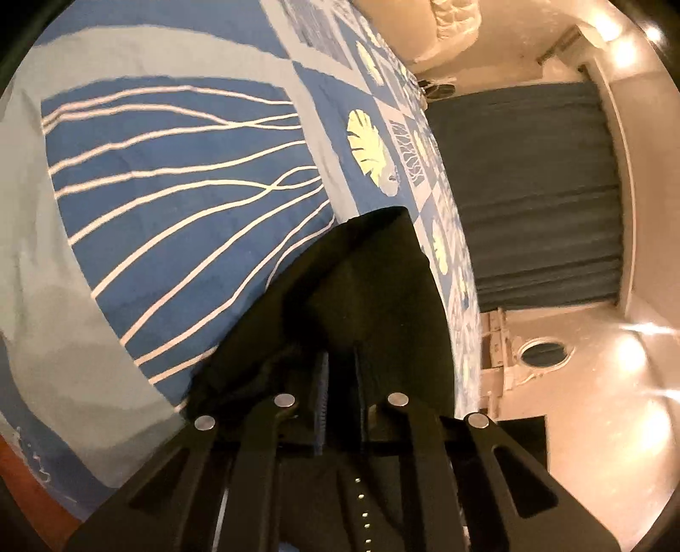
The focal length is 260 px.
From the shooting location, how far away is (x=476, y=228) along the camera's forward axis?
243.3cm

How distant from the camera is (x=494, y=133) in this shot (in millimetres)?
1900

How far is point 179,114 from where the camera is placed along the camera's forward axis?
7.0 centimetres

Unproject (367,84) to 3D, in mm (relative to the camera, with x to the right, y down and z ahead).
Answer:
(41, -305, 310)

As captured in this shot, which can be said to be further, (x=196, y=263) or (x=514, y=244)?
(x=514, y=244)

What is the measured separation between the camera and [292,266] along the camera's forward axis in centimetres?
12.0

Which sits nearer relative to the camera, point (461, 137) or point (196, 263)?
point (196, 263)

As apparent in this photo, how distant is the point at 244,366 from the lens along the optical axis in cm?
8.9

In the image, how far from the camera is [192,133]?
3.02 inches

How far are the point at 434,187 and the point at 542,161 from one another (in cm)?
234.0

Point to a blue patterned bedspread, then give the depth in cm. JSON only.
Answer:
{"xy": [170, 212], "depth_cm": 7.0}

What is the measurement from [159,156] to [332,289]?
10.3cm

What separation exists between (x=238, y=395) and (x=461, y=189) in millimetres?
2740

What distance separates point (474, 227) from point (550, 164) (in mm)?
1155

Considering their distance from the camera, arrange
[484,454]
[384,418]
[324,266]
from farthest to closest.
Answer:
[324,266] → [384,418] → [484,454]

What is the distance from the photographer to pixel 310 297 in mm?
127

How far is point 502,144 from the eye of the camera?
1919mm

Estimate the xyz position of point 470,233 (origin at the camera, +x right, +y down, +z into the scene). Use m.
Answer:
(1.367, -0.539, 2.479)
